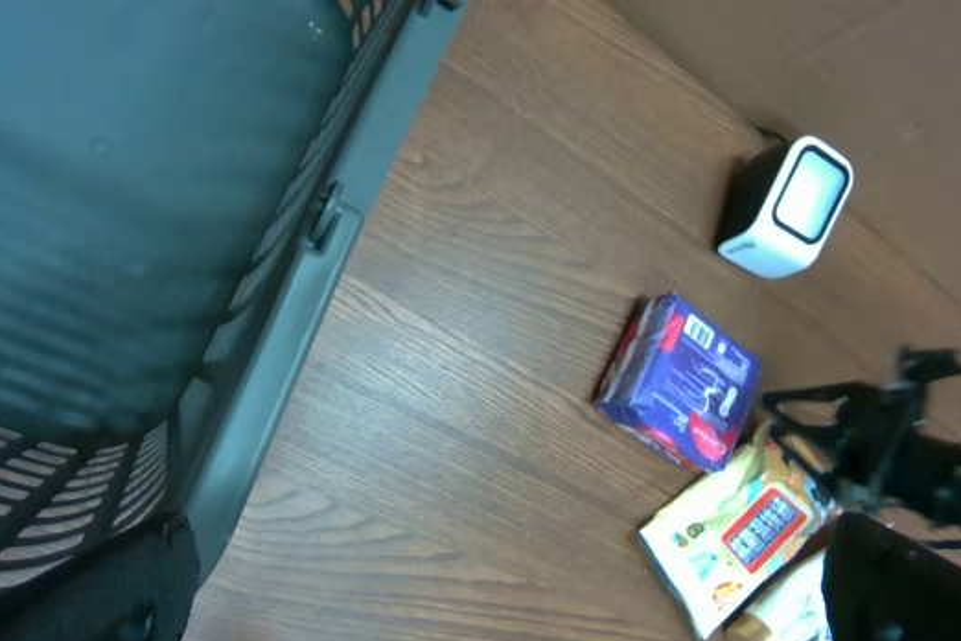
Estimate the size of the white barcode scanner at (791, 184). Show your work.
Real size ≈ 14.0 cm
Opposite edges: (749, 270), (815, 138)
Size in the image = sqrt((815 - 749)^2 + (270 - 138)^2) = 148 px
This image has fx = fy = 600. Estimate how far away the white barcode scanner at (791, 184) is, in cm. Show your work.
Depth = focal length * real size / size in the image = 600 * 14.0 / 148 = 56.8 cm
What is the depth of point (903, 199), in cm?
68.0
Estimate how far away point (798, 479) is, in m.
0.587
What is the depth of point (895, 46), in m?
0.520
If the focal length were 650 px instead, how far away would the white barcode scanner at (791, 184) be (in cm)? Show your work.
Depth = focal length * real size / size in the image = 650 * 14.0 / 148 = 61.5 cm
